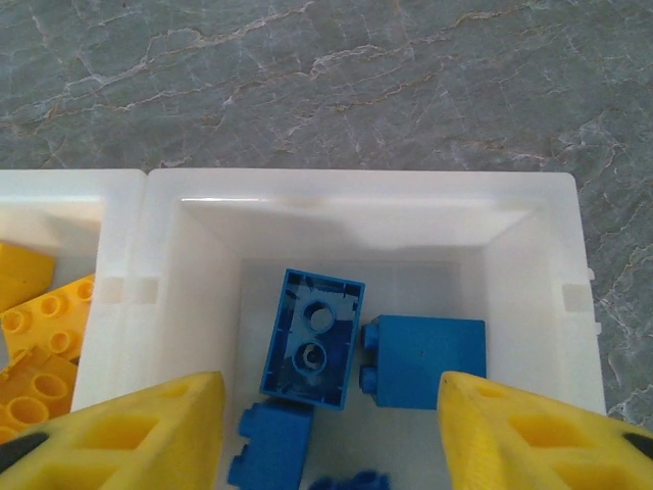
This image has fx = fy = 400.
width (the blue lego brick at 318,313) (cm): 3.0
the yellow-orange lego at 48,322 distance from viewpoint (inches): 6.6
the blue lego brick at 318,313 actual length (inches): 1.8
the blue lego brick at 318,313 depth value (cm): 15.9
